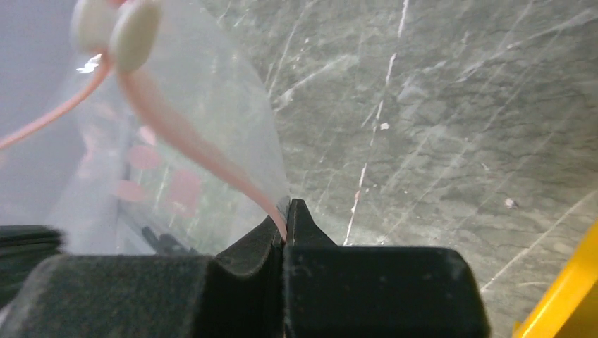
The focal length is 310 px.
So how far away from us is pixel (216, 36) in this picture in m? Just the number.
0.417

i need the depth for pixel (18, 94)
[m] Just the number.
0.479

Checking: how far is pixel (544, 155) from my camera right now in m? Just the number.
0.202

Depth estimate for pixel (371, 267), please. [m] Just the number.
0.033

